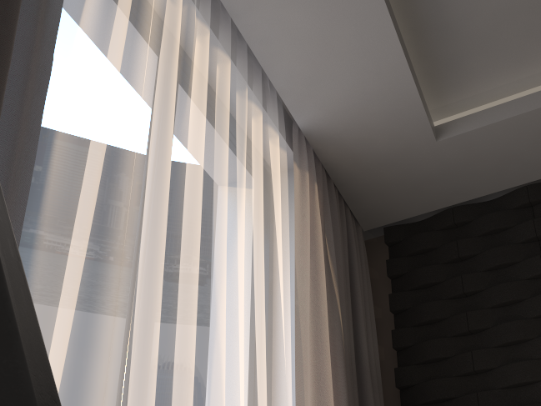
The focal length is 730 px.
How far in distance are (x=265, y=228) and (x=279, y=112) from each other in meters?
0.63

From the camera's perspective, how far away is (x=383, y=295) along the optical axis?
3.82 meters

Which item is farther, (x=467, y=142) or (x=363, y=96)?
(x=467, y=142)

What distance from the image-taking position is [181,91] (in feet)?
7.45

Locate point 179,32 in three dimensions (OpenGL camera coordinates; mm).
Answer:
(-262, 502, -2258)

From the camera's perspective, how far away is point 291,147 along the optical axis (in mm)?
3384

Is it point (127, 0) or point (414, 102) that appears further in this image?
point (414, 102)

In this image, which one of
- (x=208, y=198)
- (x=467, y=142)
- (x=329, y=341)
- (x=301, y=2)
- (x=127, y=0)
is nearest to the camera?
(x=127, y=0)

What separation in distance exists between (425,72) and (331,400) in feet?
4.80

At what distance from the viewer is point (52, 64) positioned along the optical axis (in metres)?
1.70

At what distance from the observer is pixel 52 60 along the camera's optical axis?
1623 mm

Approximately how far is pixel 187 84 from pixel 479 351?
1.88 meters

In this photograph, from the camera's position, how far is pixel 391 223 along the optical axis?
4.01 m

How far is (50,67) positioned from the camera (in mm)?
1607

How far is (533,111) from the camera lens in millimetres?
3094

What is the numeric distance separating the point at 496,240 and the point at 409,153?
653mm

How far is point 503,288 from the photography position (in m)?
3.35

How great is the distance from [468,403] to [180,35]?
6.60 ft

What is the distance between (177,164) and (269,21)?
849mm

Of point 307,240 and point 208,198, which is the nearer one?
point 208,198

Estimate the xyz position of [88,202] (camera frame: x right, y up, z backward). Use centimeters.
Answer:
(-38, 0, -165)

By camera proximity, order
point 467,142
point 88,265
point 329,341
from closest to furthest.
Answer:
point 88,265 → point 329,341 → point 467,142

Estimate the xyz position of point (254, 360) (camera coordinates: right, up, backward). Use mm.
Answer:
(-50, -504, -2360)
